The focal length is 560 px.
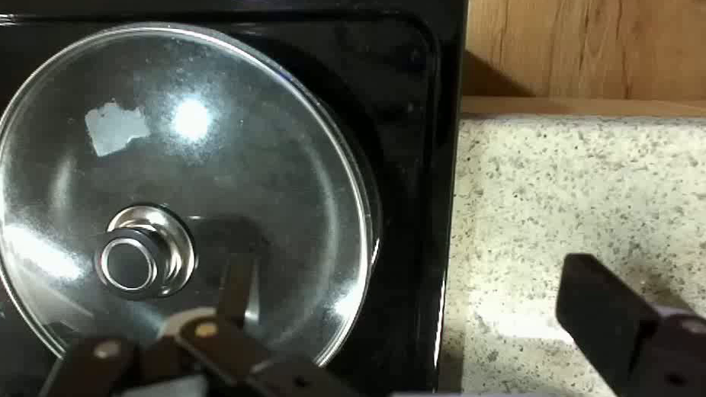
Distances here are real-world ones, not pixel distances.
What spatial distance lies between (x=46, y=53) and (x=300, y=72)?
0.210 m

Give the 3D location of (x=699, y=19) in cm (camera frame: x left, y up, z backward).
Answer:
(-67.6, 35.0, -117.5)

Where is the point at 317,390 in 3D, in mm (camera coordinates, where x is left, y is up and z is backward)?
(6, -31, -88)

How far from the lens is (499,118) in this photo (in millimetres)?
447

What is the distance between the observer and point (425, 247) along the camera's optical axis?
16.31 inches

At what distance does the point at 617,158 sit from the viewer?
44.0 cm

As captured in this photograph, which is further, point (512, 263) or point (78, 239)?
point (512, 263)

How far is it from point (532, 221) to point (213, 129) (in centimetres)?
26.1

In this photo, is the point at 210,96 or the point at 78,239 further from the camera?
the point at 78,239

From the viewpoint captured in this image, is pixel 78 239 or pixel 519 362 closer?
pixel 78 239

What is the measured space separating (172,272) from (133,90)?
11.6cm

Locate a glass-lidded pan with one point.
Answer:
(244, 153)

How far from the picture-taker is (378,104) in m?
0.399

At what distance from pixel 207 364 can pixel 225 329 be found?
12mm

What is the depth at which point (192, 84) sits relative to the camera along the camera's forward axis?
0.343 metres

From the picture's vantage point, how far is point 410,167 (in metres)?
0.404

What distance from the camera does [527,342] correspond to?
18.96 inches

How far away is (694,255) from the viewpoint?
1.475 ft
